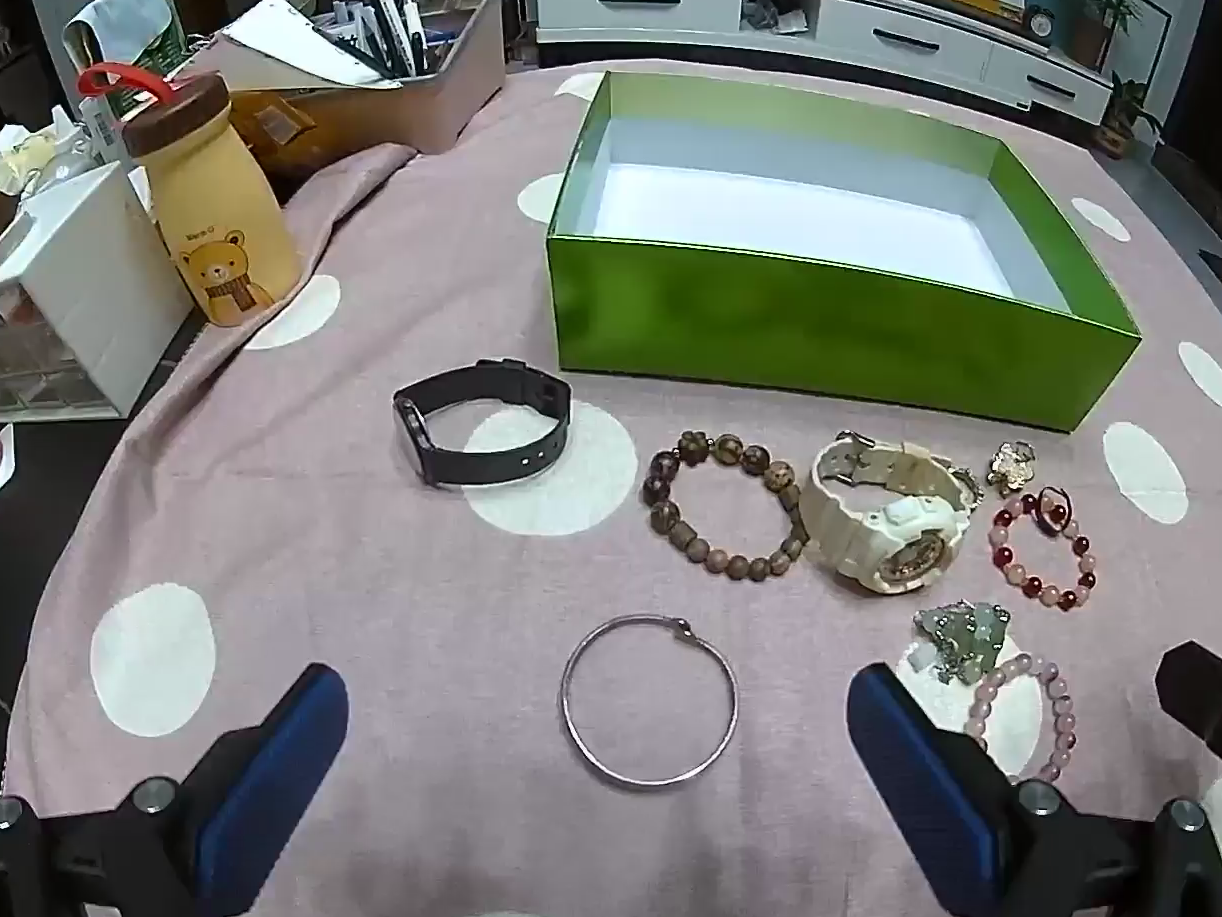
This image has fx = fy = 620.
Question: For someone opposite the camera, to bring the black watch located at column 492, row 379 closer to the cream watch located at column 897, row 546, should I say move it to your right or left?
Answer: left

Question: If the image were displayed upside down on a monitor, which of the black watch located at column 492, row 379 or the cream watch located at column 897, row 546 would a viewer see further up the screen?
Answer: the cream watch

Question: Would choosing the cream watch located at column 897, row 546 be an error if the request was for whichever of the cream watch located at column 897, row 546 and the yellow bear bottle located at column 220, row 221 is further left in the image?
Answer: yes

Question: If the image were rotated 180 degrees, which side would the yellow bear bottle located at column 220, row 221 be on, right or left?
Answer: right

